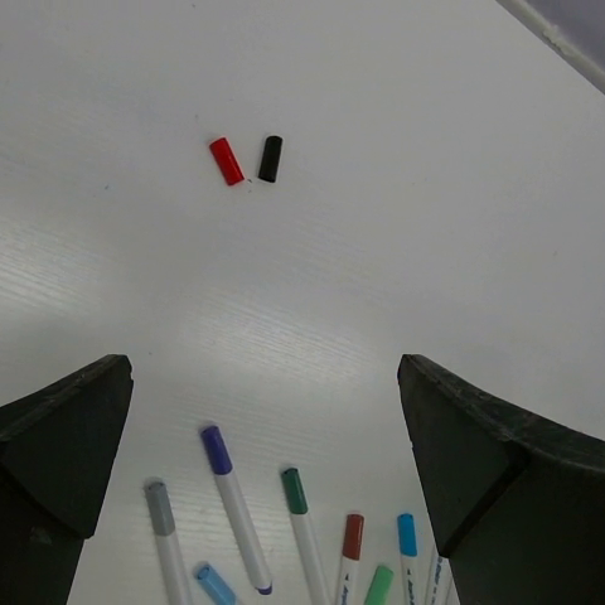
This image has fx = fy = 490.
would 4 in of forward travel leave the gripper short of the black cap at (270, 156)
Yes

would 10 in of forward travel leave the gripper short of the red cap at (227, 159)
No

Do you need to move left to be aligned with the red cap at (227, 159)?
Yes

